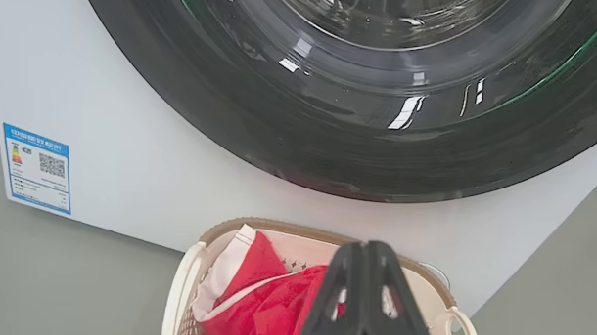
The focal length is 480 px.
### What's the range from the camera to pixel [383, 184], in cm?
Roughly 45.9 cm.

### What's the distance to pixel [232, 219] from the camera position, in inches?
Roughly 21.6 in.

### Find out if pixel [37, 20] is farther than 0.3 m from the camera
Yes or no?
Yes.

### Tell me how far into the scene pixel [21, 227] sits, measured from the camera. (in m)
Roughly 0.555 m.

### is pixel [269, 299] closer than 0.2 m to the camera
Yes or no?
No.

